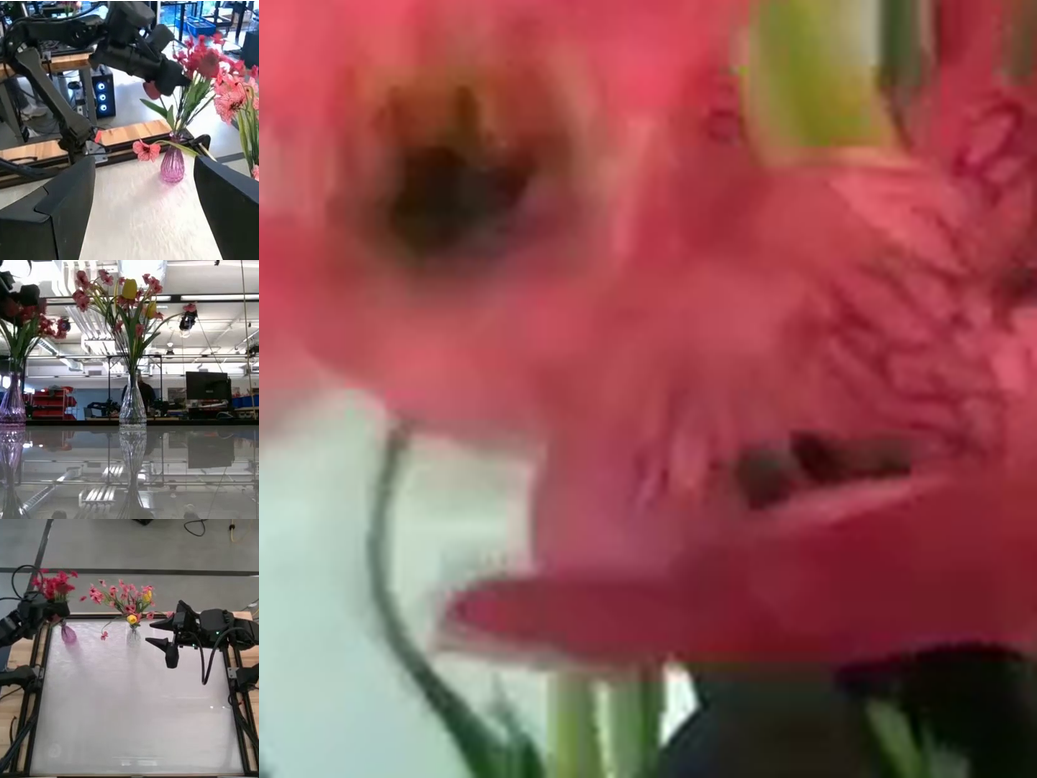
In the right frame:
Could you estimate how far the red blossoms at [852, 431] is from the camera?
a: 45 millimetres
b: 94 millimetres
b: 94 millimetres
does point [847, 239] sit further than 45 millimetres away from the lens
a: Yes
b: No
a: Yes
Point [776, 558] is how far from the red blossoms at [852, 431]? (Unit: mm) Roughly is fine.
8 millimetres
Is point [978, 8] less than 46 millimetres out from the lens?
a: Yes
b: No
b: No
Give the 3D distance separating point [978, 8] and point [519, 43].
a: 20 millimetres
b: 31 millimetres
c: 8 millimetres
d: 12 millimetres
b: 31 millimetres
